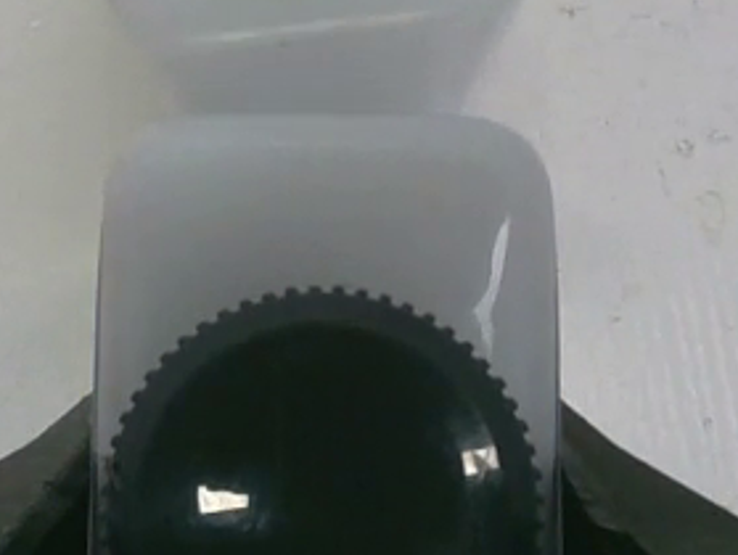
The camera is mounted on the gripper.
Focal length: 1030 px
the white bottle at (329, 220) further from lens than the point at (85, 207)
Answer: No
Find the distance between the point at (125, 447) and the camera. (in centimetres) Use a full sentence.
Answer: The distance between the lens and the point at (125, 447) is 8.5 centimeters.
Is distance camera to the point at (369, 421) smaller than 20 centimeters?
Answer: Yes
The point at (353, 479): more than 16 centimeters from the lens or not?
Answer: No
